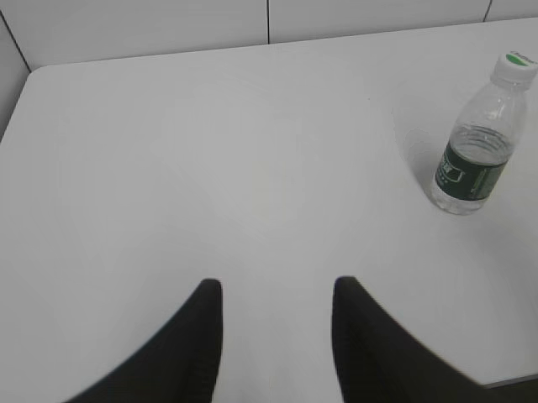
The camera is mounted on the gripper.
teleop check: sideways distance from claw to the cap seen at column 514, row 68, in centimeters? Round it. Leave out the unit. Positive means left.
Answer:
-19
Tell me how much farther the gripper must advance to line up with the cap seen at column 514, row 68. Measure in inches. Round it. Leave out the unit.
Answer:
10
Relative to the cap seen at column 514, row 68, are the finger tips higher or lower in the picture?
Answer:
lower
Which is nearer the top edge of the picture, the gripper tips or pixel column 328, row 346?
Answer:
the gripper tips
